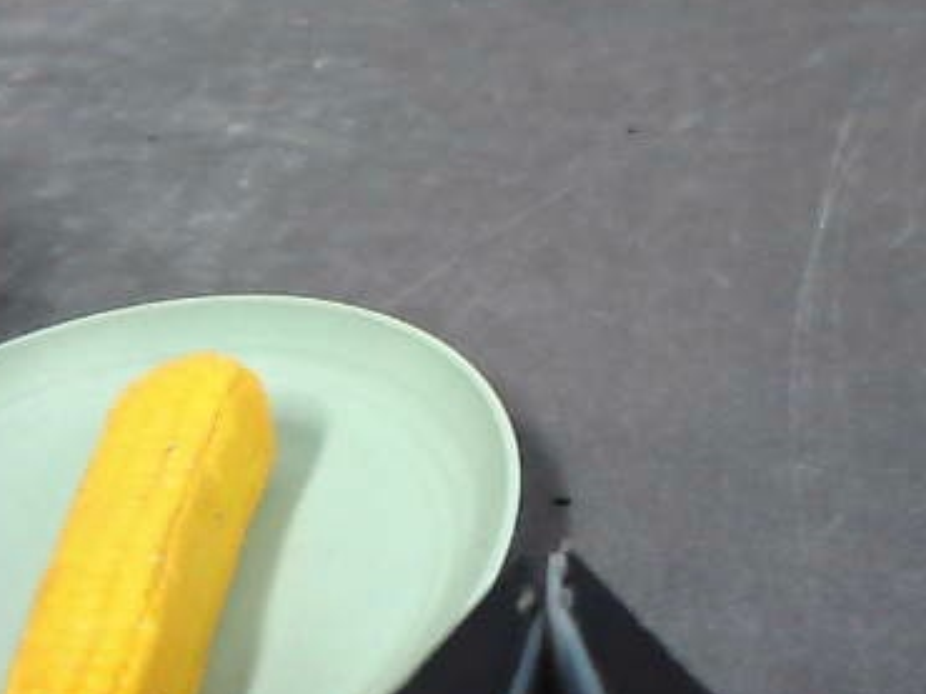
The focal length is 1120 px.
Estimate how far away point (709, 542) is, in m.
0.296
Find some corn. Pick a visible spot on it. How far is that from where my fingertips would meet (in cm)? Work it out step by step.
Where the fingertips would meet: at (547, 582), depth ~ 13.4 cm
Corn: at (108, 667), depth ~ 22.9 cm
Forward = object depth - fingertip depth = 22.9 - 13.4 = 9.5 cm
Right of the fingertips ~ -8.9 cm
Down from the fingertips ~ 3.5 cm
Total distance = sqrt(forward**2 + right**2 + down**2) = sqrt(9.5**2 + (-8.9)**2 + 3.5**2) = 13.5 cm
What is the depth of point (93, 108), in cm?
57.6
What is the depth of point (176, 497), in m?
0.265
